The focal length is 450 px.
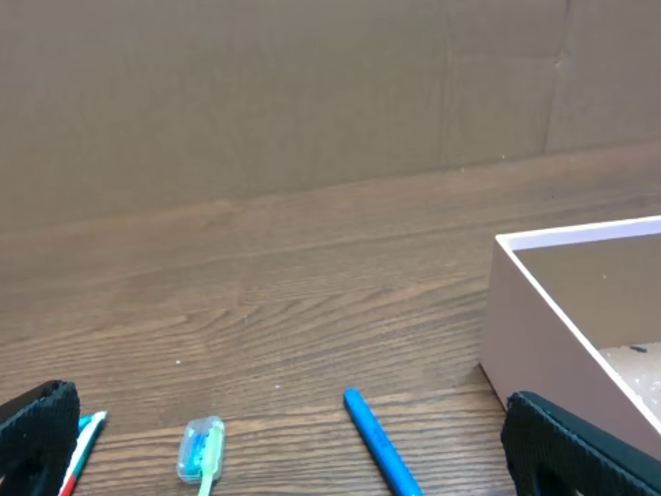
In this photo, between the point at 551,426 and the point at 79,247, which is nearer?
the point at 551,426

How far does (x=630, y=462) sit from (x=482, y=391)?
0.247 m

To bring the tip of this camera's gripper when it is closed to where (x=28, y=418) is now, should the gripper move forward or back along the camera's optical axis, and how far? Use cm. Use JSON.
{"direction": "back", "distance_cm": 2.2}

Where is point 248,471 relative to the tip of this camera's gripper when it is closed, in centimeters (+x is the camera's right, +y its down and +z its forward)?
(-3.9, 9.8, 16.4)

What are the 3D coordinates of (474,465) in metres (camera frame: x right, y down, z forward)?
(0.080, 0.122, 0.257)

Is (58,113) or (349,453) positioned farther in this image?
(58,113)

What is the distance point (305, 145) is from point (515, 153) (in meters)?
0.288

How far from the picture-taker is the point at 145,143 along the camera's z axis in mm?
544

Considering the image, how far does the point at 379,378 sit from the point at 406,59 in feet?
1.290

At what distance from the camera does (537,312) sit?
0.752ft

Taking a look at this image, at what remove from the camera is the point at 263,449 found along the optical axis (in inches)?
10.69

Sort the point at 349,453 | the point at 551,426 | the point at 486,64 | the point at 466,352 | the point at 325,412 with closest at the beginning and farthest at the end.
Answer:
the point at 551,426, the point at 349,453, the point at 325,412, the point at 466,352, the point at 486,64

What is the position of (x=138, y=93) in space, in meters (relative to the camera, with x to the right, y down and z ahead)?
(-0.229, -0.184, 0.512)

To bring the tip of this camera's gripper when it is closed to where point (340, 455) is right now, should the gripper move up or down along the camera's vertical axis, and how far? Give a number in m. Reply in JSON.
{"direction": "down", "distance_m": 0.089}

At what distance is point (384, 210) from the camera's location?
0.536m

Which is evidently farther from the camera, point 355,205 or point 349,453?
point 355,205

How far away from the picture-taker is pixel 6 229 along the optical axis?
0.574 metres

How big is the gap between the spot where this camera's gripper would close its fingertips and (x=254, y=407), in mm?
222

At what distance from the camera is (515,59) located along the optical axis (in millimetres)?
566

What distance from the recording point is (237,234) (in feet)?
1.679

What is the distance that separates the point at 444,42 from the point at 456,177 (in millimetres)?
165

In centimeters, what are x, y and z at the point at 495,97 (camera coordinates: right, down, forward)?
(20.7, -19.1, 58.6)

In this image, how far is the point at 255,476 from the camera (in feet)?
0.842

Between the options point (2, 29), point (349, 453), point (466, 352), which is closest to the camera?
point (349, 453)

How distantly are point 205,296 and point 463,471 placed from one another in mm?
261

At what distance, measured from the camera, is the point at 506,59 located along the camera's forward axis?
1.849 feet

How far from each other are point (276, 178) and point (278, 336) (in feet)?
0.950
